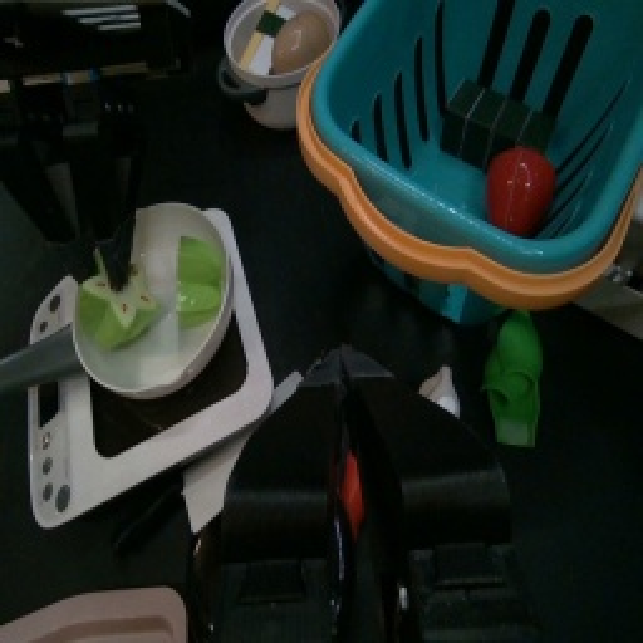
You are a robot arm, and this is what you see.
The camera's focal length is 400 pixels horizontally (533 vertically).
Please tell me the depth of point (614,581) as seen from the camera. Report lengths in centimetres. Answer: 24.1 centimetres
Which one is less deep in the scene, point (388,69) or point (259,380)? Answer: point (259,380)
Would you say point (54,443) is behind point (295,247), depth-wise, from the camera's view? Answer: no
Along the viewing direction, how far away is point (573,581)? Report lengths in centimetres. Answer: 24.3 centimetres
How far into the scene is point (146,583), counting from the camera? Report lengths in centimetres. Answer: 26.8 centimetres
